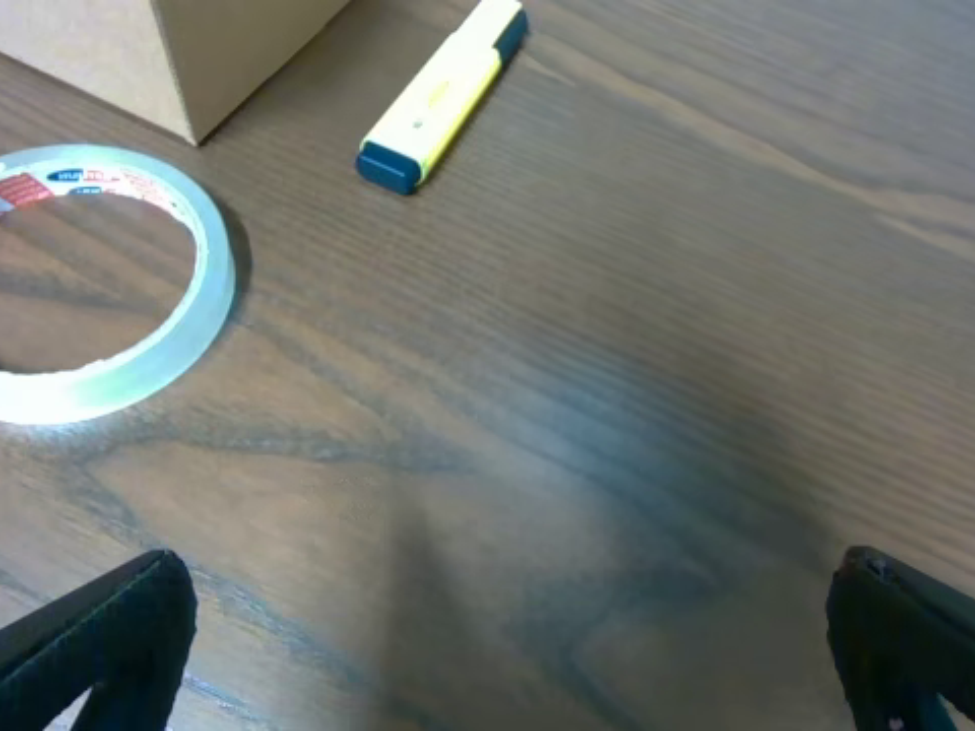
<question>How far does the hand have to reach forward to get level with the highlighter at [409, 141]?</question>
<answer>7.0 inches.</answer>
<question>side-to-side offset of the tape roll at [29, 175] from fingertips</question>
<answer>6.0 inches left.</answer>
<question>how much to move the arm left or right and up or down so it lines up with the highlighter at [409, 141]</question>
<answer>1.4 inches left; 1.8 inches up.</answer>
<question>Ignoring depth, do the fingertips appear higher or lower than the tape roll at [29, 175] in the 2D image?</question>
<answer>Lower.</answer>
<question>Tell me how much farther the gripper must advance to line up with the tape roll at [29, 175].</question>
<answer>5.6 inches.</answer>
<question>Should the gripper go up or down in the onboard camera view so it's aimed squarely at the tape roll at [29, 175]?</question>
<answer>Up.</answer>
